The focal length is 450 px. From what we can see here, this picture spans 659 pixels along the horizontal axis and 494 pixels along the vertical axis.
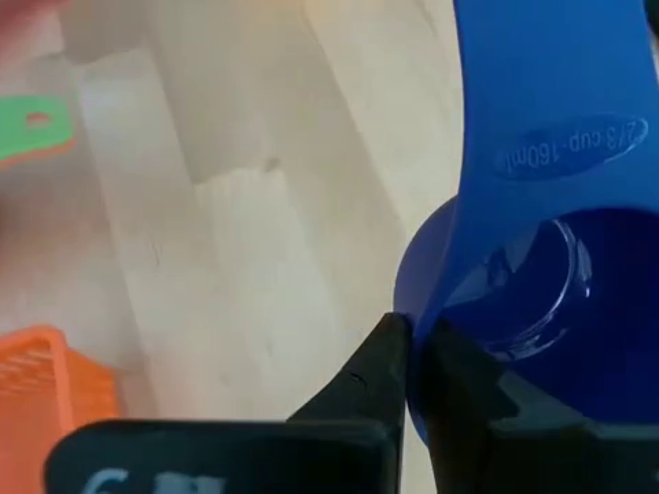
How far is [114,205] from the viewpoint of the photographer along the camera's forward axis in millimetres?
245

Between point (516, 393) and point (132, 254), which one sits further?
point (132, 254)

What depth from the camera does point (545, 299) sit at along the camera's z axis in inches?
4.85

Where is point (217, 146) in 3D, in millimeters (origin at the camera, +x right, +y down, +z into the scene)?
(-61, -55, 251)

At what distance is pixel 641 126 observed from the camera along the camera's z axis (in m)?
0.079

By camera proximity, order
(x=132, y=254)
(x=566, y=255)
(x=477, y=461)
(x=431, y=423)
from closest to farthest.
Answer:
(x=477, y=461) → (x=431, y=423) → (x=566, y=255) → (x=132, y=254)

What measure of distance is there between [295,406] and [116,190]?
14.9 cm

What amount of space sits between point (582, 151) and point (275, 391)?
0.565ft

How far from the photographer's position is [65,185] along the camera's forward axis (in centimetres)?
25.0

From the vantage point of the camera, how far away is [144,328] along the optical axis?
22.4cm

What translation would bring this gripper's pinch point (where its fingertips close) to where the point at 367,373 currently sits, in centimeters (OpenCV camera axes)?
(-1.3, 0.0, -3.6)

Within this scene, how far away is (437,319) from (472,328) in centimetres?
3.4

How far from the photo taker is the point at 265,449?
0.036 meters

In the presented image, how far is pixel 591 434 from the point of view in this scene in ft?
0.111

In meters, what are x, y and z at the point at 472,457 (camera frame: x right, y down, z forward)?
(0.020, 0.030, 0.061)

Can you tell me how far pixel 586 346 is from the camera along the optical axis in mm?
118

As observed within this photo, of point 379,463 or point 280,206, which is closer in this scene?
point 379,463

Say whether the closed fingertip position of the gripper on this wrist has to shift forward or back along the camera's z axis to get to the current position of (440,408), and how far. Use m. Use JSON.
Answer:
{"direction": "back", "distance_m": 0.031}

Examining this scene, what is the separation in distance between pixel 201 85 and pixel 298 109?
0.194ft

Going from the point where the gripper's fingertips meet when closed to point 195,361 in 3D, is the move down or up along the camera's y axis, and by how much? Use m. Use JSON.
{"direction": "down", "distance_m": 0.035}

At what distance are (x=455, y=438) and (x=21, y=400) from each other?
223 mm

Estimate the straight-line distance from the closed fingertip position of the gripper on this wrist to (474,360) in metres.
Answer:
0.033

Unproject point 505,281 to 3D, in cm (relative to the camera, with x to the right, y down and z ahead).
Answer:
(5.1, 1.0, 12.4)

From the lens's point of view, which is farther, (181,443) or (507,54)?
(507,54)

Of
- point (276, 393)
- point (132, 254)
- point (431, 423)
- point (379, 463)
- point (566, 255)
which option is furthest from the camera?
point (132, 254)

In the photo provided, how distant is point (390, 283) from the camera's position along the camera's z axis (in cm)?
22.1
